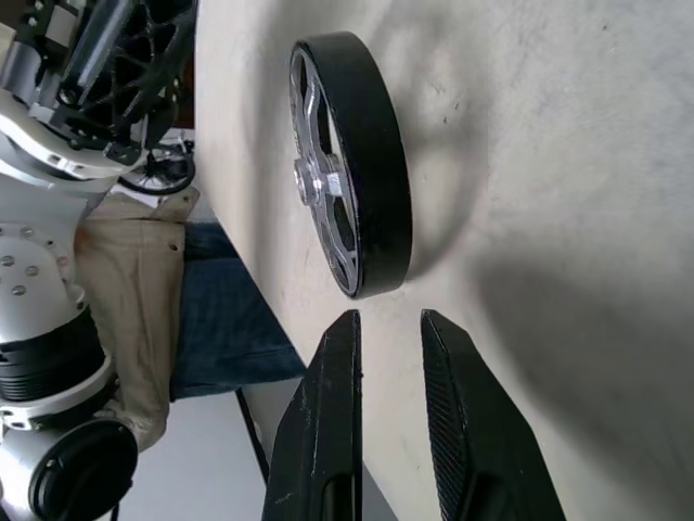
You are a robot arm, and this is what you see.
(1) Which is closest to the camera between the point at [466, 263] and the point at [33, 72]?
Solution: The point at [466, 263].
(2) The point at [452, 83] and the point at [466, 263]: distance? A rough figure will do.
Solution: About 48 mm.
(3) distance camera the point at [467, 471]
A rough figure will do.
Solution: About 62 mm.
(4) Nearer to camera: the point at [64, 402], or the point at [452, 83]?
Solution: The point at [452, 83].
